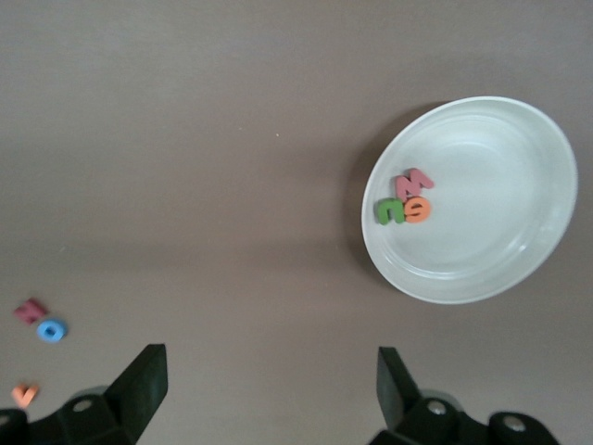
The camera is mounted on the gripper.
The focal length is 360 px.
Which way is the red letter from the fingertips, left or right, and how far?
[A] left by 26.5 centimetres
[B] right by 26.5 centimetres
[A] left by 26.5 centimetres
if the hand moves 15 centimetres straight ahead, does it still fall short of the red letter
[A] No
[B] Yes
[B] Yes
Distance of the beige plate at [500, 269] from the gripper fingertips?
[A] 29.7 centimetres
[B] 16.0 centimetres
[A] 29.7 centimetres
